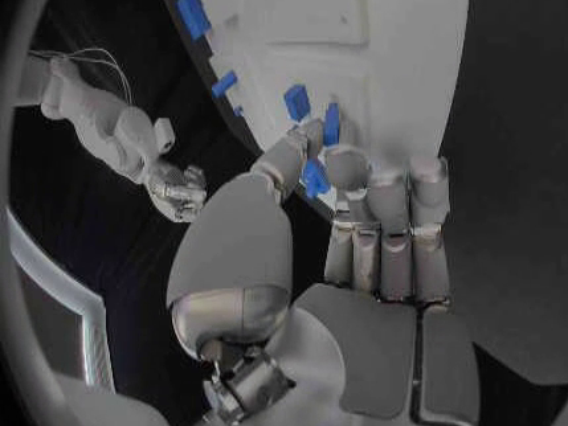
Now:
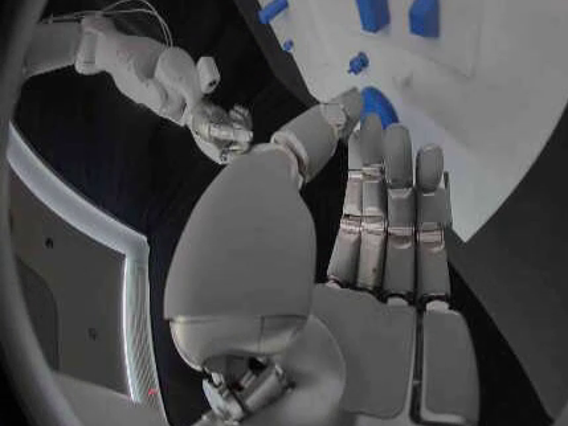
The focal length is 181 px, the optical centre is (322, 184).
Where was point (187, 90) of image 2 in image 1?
[144, 150]
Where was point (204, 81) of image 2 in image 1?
[161, 142]
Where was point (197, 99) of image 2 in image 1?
[154, 160]
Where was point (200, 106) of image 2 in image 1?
[157, 166]
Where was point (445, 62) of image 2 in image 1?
[355, 134]
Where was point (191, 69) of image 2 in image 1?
[149, 129]
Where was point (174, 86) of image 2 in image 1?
[132, 145]
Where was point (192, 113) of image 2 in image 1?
[149, 172]
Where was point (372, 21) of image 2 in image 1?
[298, 110]
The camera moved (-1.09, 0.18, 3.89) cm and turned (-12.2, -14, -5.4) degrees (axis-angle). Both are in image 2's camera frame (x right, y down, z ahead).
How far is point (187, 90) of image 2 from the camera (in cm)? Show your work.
Same point in image 1: (144, 150)
Lens distortion: too large to triangulate
Depth: about 25.7 cm
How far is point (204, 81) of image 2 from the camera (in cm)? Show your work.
Same point in image 1: (161, 142)
Lens distortion: too large to triangulate
Depth: about 26.8 cm
